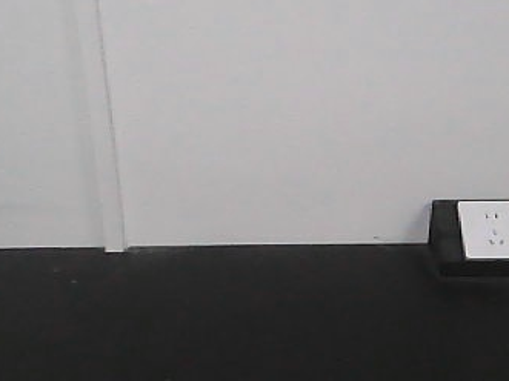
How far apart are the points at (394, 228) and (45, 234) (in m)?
0.483
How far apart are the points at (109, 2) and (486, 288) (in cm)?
58.8
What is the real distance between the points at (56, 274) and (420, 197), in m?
0.496
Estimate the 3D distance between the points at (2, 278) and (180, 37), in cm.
40.0
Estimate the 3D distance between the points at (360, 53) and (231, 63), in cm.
16.2
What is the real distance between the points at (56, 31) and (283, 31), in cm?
28.0
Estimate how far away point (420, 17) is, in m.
0.927
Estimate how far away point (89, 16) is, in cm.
90.5
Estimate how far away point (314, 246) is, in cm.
105.0
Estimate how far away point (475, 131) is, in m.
0.989
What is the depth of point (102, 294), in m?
0.940
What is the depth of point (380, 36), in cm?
93.5
